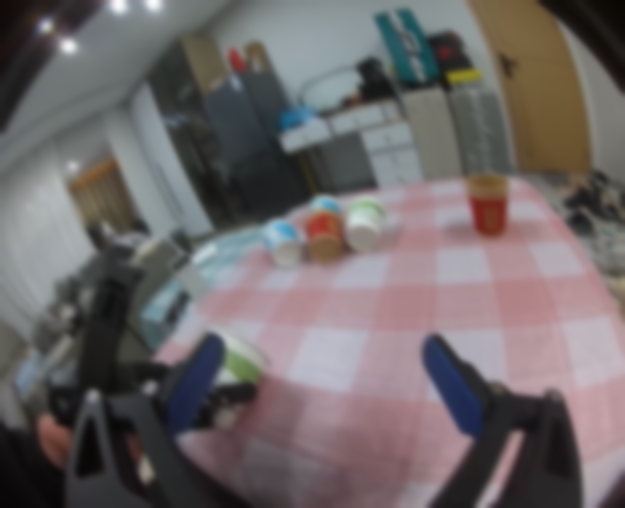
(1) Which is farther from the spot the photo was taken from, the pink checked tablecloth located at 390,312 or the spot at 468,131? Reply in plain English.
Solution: Looks like the spot at 468,131.
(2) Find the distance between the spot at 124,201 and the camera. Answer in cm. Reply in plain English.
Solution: 314.0 cm, roughly.
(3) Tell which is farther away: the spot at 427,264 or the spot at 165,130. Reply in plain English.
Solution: It would be the spot at 165,130.
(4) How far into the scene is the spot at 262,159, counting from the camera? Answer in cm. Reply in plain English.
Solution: Its depth is about 201.4 cm.
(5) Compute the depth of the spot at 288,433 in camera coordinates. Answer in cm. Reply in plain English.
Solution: Estimated at 18.9 cm.
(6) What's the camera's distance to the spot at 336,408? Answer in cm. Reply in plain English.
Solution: Depth: 19.8 cm.
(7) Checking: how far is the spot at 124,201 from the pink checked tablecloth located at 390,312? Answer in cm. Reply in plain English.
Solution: Roughly 480.6 cm.
